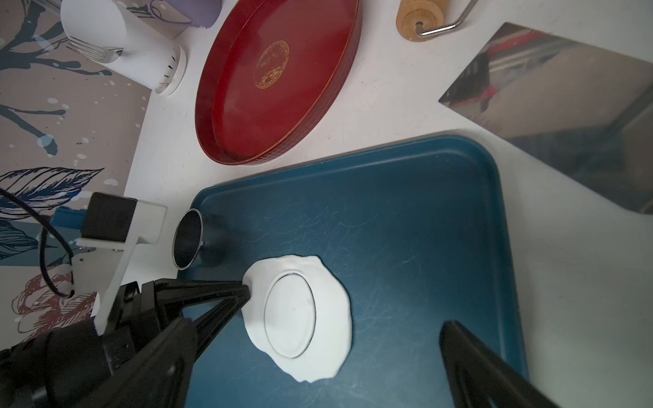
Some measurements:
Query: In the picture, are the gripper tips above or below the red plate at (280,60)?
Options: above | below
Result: below
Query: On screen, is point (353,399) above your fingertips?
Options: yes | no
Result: no
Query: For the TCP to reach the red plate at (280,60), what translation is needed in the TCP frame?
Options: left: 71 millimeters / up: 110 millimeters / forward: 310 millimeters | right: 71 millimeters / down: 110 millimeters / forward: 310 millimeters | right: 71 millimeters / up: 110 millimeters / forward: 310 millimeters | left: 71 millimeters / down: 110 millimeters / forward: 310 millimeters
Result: left: 71 millimeters / up: 110 millimeters / forward: 310 millimeters
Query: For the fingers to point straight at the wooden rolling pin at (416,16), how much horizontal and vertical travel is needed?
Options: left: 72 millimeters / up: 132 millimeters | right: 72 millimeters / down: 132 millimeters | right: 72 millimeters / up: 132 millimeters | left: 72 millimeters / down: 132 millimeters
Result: right: 72 millimeters / up: 132 millimeters
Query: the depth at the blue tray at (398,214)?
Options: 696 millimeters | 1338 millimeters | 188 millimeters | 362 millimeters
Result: 188 millimeters
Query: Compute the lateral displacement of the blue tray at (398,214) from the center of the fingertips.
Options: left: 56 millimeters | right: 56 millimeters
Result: right: 56 millimeters
